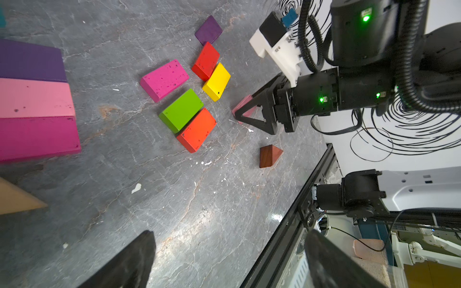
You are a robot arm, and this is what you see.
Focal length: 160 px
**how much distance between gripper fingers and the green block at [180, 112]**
Estimated at 16.0 centimetres.

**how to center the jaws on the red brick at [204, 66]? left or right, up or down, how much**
Go 3.9 centimetres to the left and 7.7 centimetres up.

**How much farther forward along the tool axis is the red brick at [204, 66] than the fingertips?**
Approximately 22.0 centimetres.

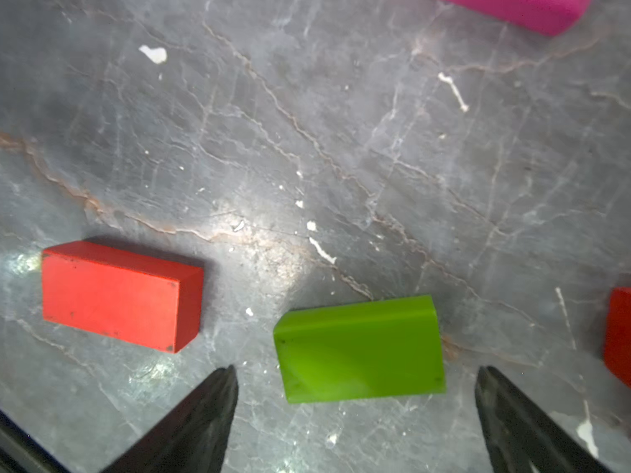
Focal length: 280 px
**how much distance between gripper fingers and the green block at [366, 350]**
Estimated at 1.0 centimetres.

